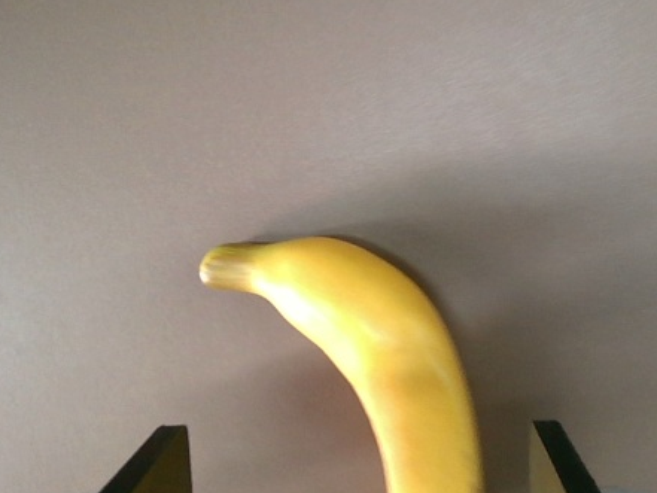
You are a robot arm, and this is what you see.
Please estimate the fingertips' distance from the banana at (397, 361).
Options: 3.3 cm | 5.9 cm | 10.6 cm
3.3 cm

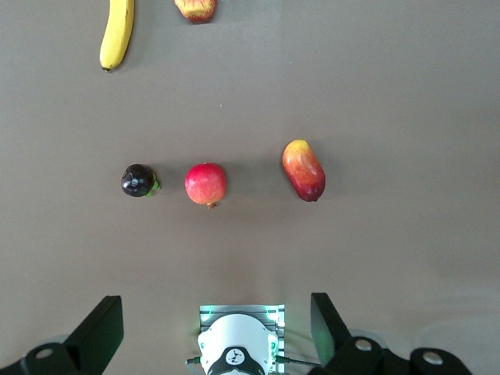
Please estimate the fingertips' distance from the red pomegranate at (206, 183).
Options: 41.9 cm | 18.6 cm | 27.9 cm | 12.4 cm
41.9 cm

